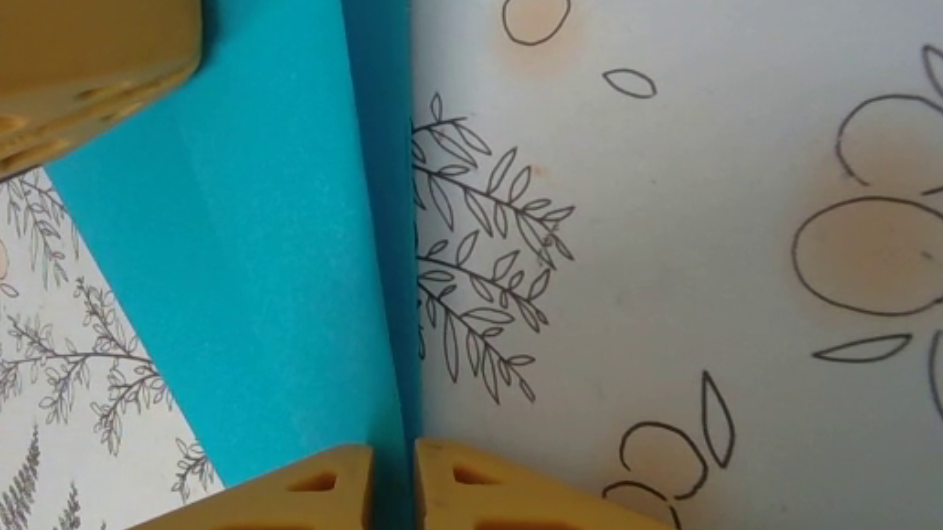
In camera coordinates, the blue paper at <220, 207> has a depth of 0.111 m.
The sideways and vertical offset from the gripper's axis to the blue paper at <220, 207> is 0.027 m left and 0.024 m up.
